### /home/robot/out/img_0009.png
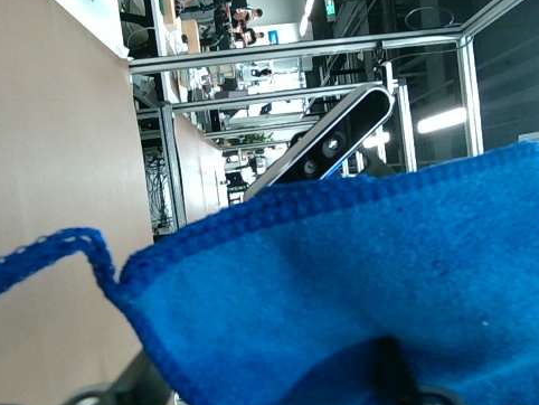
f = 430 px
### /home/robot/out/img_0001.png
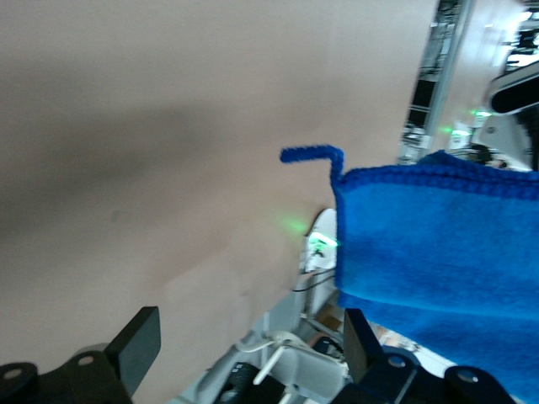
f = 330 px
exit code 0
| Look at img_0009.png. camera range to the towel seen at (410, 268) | 12.1 cm |
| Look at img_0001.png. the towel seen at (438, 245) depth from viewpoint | 16.1 cm |
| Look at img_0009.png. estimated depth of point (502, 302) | 12.2 cm |
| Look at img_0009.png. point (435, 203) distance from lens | 12.0 cm |
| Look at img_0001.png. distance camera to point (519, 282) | 15.0 cm |
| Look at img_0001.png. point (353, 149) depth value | 107.8 cm |
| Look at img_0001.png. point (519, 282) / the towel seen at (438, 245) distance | 3.8 cm |
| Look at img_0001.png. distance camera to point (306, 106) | 77.7 cm |
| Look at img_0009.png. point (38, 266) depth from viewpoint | 11.2 cm |
